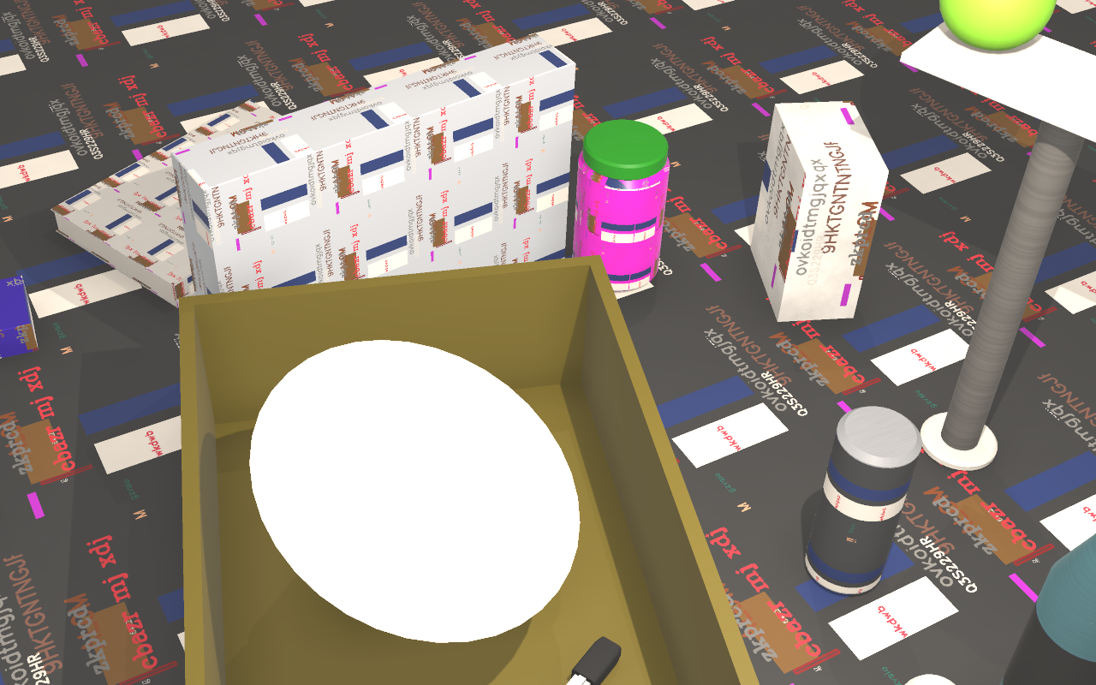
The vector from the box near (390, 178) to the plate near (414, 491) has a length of 0.270 meters.
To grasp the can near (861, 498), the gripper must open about 0.051 meters.
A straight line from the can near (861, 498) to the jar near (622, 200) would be 0.338 meters long.
